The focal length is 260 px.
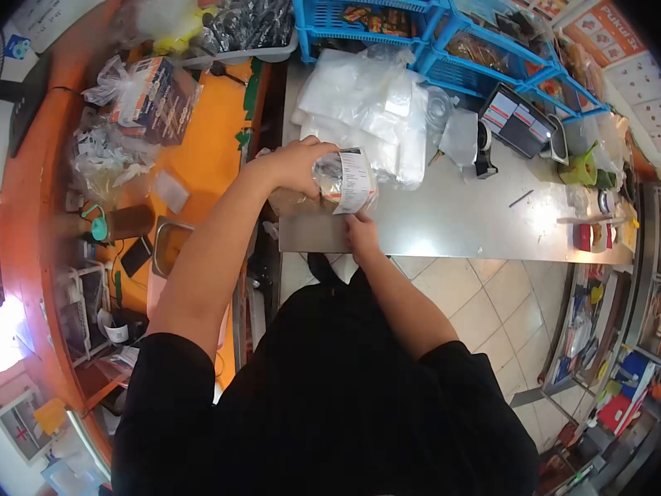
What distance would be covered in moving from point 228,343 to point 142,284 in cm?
36.3

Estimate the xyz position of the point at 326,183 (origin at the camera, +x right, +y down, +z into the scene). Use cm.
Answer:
(-0.8, -12.6, 48.2)

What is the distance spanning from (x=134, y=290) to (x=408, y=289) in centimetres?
84.5

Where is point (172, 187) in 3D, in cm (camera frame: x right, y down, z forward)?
(-45.7, -18.2, 62.1)

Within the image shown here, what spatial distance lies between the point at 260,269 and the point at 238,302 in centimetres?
77.9

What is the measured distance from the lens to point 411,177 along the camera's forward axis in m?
0.608

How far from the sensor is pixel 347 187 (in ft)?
1.583

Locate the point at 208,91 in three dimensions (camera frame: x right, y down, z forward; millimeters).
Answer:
(-359, -477, 590)

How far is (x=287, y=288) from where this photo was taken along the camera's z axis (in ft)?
4.957

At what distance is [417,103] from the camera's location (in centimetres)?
56.9

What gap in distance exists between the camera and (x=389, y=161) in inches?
22.88

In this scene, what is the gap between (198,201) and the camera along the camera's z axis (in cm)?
62.3

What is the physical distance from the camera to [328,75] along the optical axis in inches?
19.92

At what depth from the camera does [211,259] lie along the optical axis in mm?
300

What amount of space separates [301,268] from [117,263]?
1041 millimetres

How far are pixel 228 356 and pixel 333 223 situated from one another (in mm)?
492

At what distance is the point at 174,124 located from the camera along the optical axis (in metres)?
0.546
